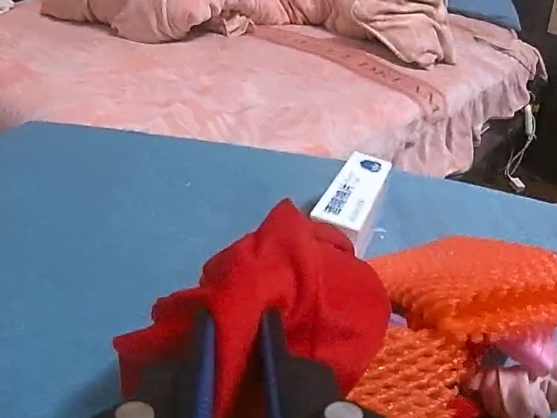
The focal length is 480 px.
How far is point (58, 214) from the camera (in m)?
0.349
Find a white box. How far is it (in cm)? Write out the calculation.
Pixel: (348, 205)
Opposite edges: (326, 188), (378, 210)
Span in pixels = sqrt((378 - 326)^2 + (210 - 188)^2) = 56 px
Actual span ≈ 3.6 cm
Depth = focal length * actual span / span in pixels = 480 * 3.6 / 56 = 30.9 cm
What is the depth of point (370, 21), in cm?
98.4
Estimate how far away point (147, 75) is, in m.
0.757
